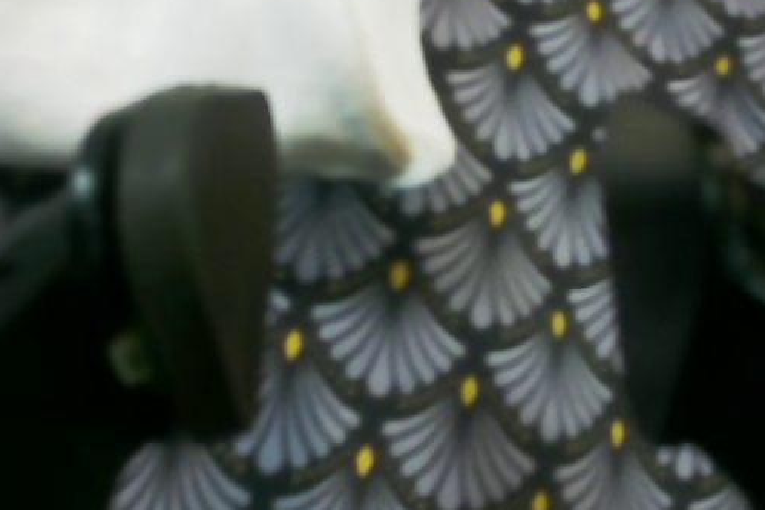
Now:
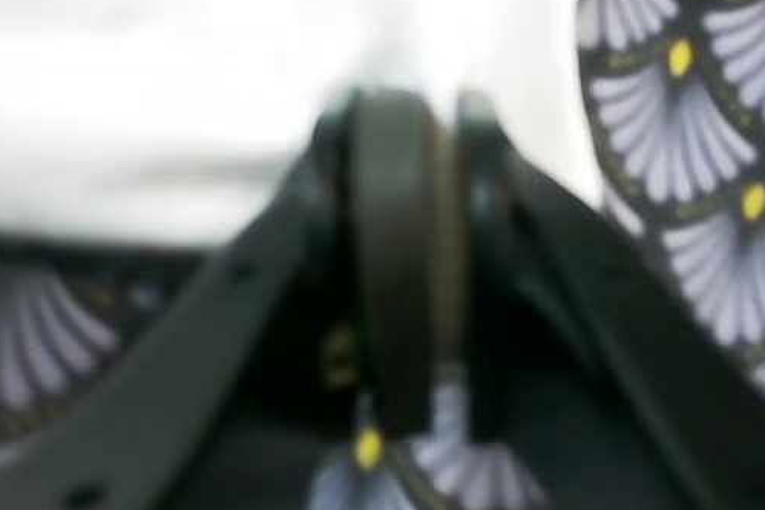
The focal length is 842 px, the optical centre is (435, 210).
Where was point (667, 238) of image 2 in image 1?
[510, 184]
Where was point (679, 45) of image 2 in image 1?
[511, 47]
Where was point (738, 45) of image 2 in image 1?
[554, 47]
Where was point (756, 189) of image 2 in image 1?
[574, 149]
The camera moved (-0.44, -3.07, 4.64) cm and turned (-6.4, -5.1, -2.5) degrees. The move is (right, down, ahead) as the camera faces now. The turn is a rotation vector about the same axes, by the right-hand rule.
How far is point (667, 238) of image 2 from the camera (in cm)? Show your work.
Same point in image 1: (510, 184)
Lens distortion: small
Corrected for the turn = (510, 184) rotated by (6.4, 5.1, 2.5) degrees = (591, 93)
Parallax in y = 93 - 238 = -145 px
Pixels from centre = 93 - 210 = -117 px
Depth = (focal length × move down - pixels from centre × move ahead) / parallax = (842 × (-3.07) - (-117) × 4.64) / (-145) = (-2584.94 - (-542.88)) / (-145) = -2042.06 / (-145) = 14.1 cm
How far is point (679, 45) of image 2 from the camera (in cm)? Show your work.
Same point in image 1: (511, 47)
Lens distortion: small
Corrected for the turn = (511, 47) rotated by (6.4, 5.1, 2.5) degrees = (600, -51)
Parallax in y = -51 - 45 = -96 px
Pixels from centre = -51 - 210 = -261 px
Depth = (focal length × move down - pixels from centre × move ahead) / parallax = (842 × (-3.07) - (-261) × 4.64) / (-96) = (-2584.94 - (-1211.04)) / (-96) = -1373.9 / (-96) = 14.3 cm
